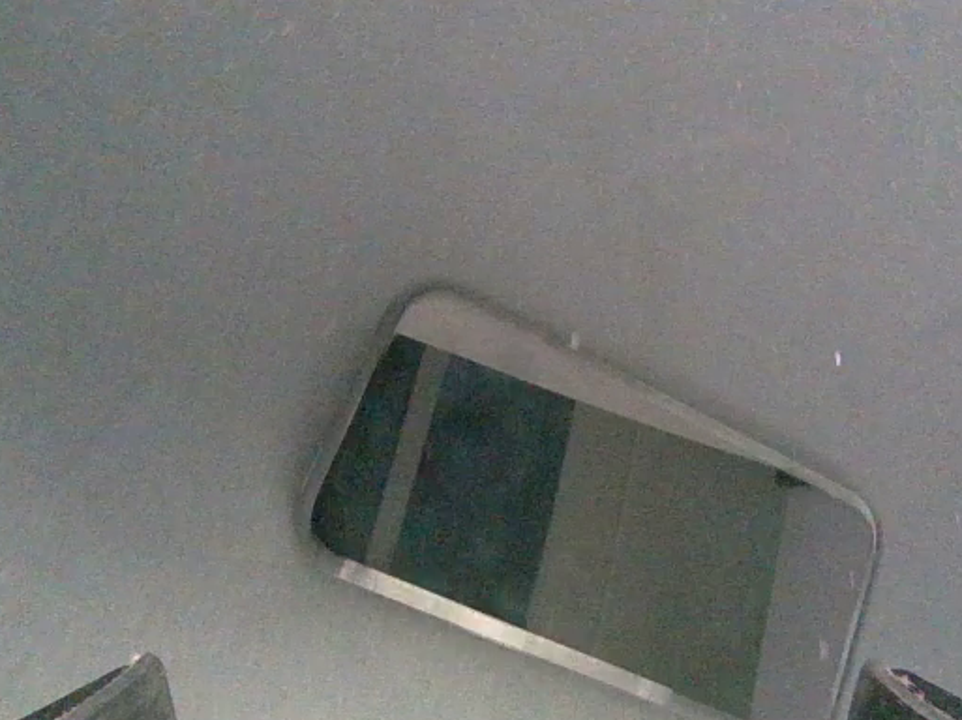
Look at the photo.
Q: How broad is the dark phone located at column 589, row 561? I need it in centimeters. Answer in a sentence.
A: Edge to edge, the dark phone located at column 589, row 561 spans 7.7 cm.
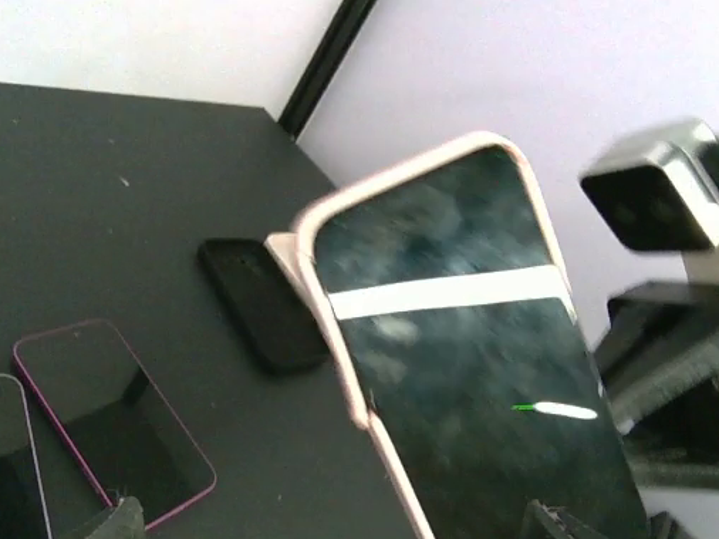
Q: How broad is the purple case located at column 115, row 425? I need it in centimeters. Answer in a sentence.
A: Edge to edge, the purple case located at column 115, row 425 spans 7.3 cm.
